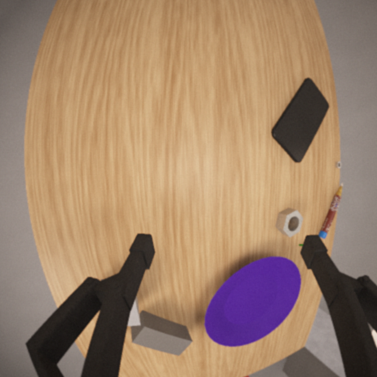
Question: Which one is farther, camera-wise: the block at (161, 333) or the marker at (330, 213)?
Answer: the marker

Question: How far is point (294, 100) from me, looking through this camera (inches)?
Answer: approx. 10.5 in

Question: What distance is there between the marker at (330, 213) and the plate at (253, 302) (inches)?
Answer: approx. 8.7 in

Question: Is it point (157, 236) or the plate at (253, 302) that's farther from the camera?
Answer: the plate at (253, 302)

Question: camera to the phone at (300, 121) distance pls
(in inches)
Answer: approx. 10.7 in

